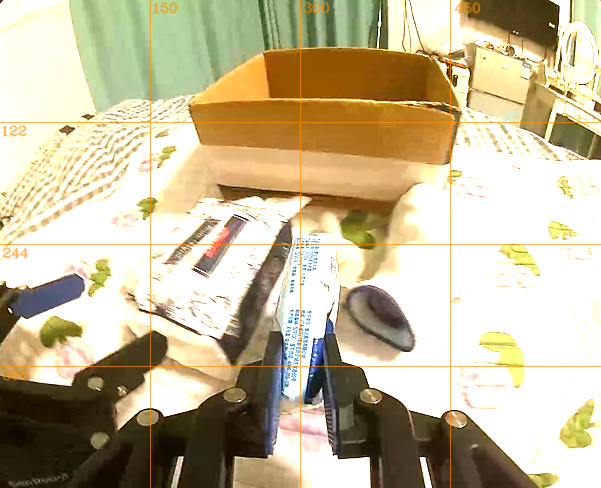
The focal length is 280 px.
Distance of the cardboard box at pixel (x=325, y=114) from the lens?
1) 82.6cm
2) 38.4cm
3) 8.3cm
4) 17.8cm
4)
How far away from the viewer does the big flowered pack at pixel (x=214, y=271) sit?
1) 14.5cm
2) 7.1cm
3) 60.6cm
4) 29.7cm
1)
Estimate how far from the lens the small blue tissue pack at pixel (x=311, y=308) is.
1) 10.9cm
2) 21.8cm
1)
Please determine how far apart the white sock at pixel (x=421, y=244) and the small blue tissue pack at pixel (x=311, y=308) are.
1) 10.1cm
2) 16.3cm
1)
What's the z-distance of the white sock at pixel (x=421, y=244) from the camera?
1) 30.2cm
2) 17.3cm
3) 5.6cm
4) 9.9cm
2)
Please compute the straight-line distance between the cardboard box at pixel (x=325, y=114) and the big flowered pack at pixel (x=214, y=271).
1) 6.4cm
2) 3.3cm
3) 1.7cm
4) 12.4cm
4)
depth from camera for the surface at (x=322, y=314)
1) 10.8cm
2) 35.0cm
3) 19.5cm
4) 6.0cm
1)
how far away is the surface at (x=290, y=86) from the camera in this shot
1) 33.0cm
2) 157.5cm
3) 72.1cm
1)
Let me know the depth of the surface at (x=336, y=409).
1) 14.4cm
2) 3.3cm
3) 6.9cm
3)
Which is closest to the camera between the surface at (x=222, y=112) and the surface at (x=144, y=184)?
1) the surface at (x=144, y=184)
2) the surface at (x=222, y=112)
2)
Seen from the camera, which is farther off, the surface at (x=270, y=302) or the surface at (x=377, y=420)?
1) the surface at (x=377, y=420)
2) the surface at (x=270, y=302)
2)
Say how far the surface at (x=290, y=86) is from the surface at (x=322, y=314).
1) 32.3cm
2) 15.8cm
1)
